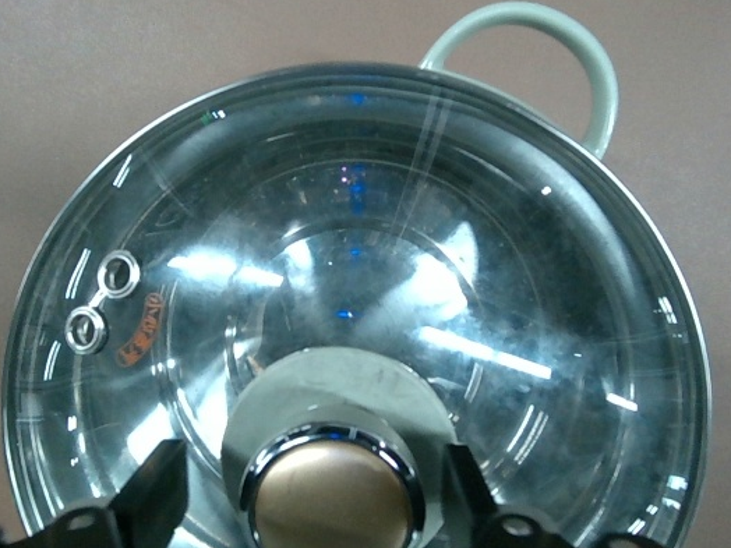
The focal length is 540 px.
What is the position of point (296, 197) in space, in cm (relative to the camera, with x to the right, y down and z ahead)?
(-2.7, -2.9, 20.7)

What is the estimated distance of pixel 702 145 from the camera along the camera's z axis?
0.31m

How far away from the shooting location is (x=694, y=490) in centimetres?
18.1

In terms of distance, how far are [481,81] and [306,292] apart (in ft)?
0.54

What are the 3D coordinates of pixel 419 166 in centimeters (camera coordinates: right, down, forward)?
(1.9, -3.9, 19.6)

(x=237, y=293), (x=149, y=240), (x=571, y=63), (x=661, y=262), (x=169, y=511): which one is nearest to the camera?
(x=169, y=511)

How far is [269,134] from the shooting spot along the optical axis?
184 millimetres

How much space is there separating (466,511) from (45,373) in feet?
0.50

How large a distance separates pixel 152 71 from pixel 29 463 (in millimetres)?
215

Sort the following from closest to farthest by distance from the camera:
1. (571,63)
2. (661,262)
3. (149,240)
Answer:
(661,262) → (149,240) → (571,63)

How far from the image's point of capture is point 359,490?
0.13 m

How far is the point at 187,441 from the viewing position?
0.22 m

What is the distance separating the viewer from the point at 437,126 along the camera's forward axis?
0.595 feet

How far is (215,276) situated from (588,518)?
0.548 ft

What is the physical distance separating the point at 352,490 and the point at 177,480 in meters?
0.05

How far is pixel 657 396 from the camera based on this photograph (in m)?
0.18

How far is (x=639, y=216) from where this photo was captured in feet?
0.56

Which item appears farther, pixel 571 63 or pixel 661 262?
pixel 571 63

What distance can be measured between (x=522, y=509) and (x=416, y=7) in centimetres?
26.6

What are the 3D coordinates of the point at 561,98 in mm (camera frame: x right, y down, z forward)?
(109, -98, 302)

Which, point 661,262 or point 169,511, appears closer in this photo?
point 169,511

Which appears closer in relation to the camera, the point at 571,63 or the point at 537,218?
the point at 537,218

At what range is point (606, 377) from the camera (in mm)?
194
